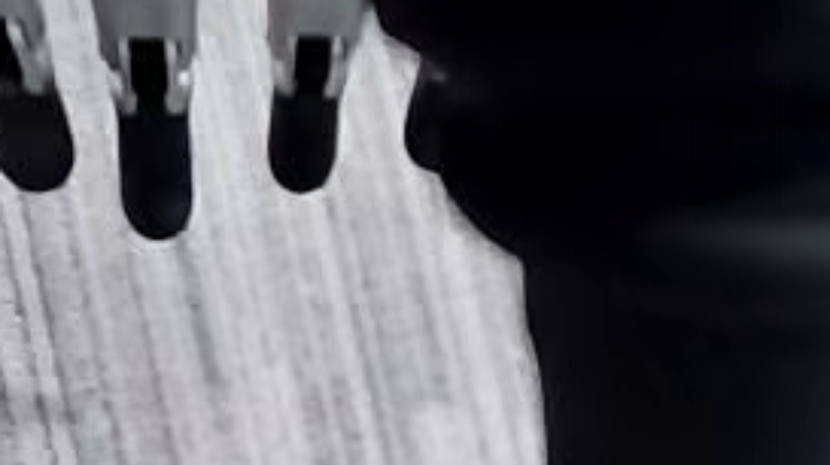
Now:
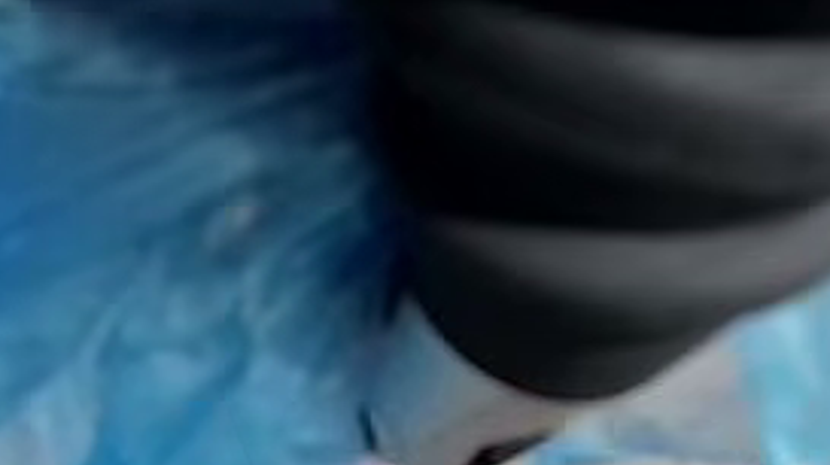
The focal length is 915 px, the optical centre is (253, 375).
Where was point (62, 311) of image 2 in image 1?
out of view
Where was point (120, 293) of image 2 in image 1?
out of view
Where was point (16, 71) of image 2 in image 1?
out of view
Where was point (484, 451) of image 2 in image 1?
on the gripper
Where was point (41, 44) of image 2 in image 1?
out of view
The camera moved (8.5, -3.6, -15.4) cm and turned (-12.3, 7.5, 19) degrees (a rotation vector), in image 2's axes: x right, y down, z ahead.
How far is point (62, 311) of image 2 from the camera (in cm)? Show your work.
In image 1: out of view, so can't triangulate
Depth by eye ~ 10.8 cm
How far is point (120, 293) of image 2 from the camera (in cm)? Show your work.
In image 1: out of view, so can't triangulate
Depth by eye ~ 10.5 cm
